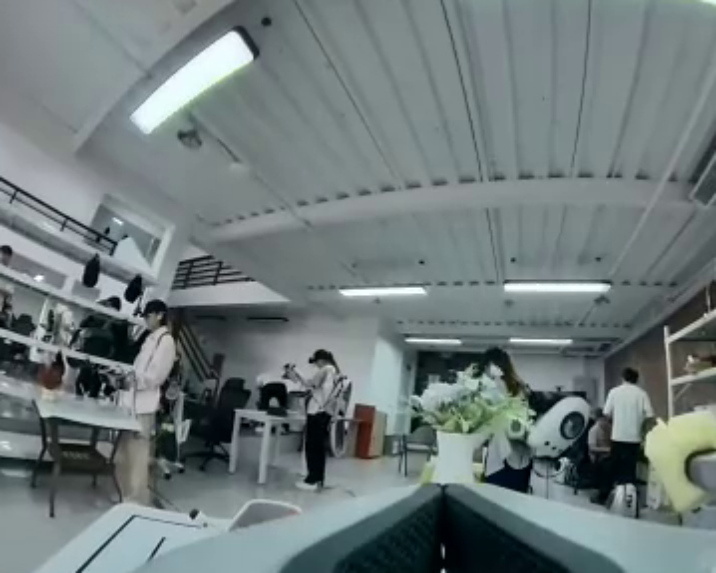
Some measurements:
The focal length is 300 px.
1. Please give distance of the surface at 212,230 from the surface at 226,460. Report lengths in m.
2.90 m
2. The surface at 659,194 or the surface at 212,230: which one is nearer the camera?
the surface at 659,194
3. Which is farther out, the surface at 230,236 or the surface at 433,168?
the surface at 230,236
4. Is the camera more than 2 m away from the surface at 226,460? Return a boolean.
true
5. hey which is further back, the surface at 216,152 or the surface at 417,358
the surface at 417,358
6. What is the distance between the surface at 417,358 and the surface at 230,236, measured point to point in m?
3.44 m
